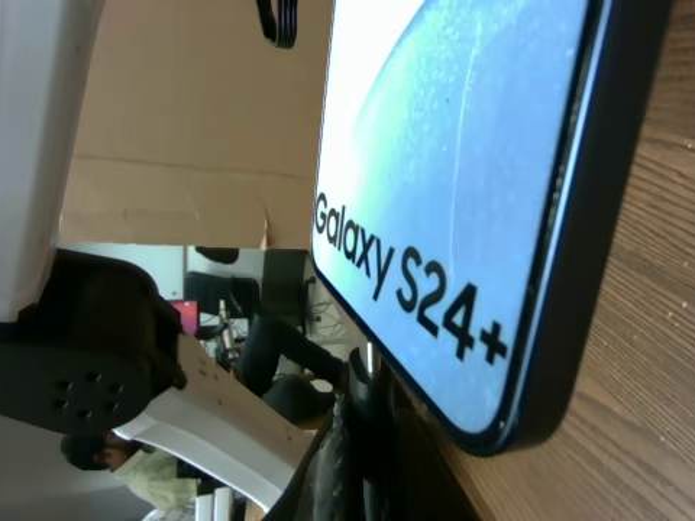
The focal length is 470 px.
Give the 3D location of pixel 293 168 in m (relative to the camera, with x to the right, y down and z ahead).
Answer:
(-0.104, -0.180, 0.933)

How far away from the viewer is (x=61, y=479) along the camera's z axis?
4158mm

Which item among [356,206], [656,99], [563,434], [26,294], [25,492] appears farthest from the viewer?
[25,492]

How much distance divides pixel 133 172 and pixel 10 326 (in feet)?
2.176

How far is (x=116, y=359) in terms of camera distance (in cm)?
25.7

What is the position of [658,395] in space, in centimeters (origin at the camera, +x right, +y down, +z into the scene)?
(18.4, 8.0, 26.2)

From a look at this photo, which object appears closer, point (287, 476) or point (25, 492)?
point (287, 476)

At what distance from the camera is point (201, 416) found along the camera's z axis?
1.047 feet

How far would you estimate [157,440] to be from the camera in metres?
0.314

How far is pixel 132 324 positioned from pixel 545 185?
0.906ft

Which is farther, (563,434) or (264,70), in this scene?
(264,70)

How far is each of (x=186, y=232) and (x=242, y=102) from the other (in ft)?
0.873

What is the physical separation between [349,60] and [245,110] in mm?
820

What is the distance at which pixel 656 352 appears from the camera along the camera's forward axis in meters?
0.262

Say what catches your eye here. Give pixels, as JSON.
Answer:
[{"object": "charger connector", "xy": [369, 355]}]

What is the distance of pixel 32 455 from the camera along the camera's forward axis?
4.024 meters

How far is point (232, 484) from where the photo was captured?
35.7 cm

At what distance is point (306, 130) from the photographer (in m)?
0.909
